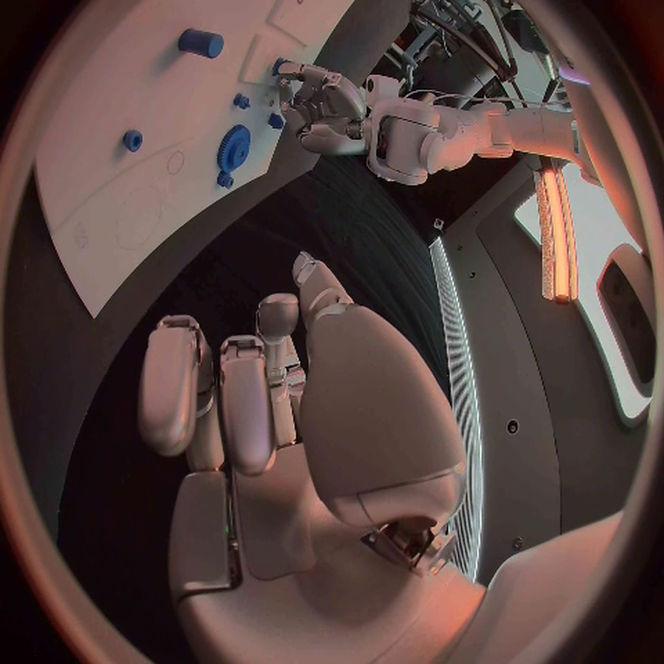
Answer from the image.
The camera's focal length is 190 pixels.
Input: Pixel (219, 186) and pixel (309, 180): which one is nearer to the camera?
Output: Pixel (219, 186).
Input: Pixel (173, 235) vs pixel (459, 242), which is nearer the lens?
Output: Pixel (173, 235).
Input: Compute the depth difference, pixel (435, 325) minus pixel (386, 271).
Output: 0.22 meters.
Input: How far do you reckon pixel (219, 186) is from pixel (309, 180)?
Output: 1.15 meters.
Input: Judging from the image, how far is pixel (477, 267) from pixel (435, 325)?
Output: 0.86 meters.
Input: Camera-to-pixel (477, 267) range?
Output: 1.61 meters.
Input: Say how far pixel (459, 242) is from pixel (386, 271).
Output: 1.64 meters.
